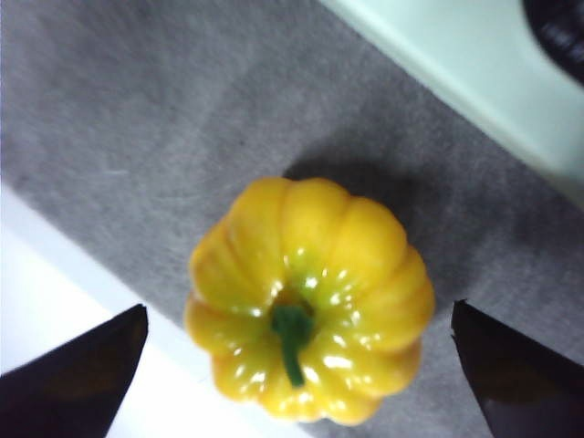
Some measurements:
From where the picture was taken, the yellow-orange pumpkin @ 311,302 is about 11.9 centimetres away.
From the camera's viewpoint, the closer of pixel 347,300 and pixel 468,216 is pixel 347,300.
In the depth comparison of pixel 98,381 and pixel 131,207, the closer one is pixel 98,381.
Of pixel 437,263 and pixel 54,286, the more remote from the camera is pixel 54,286.
Pixel 51,119 has a depth from the camera of 18.1 centimetres.
Straight-line distance, pixel 131,207 to the yellow-orange pumpkin @ 311,302: 10.5 centimetres.
The vector from pixel 468,216 to pixel 437,263 has a length of 2.1 centimetres.
